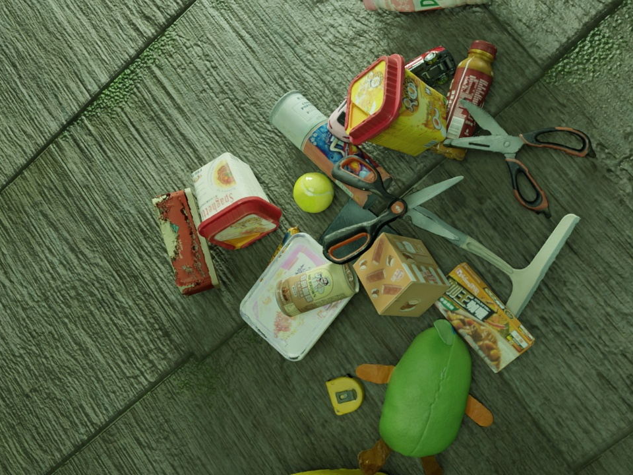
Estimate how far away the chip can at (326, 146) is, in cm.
96.1
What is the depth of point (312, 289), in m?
0.874
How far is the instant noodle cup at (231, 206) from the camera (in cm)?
98.7
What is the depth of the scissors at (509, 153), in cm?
88.7
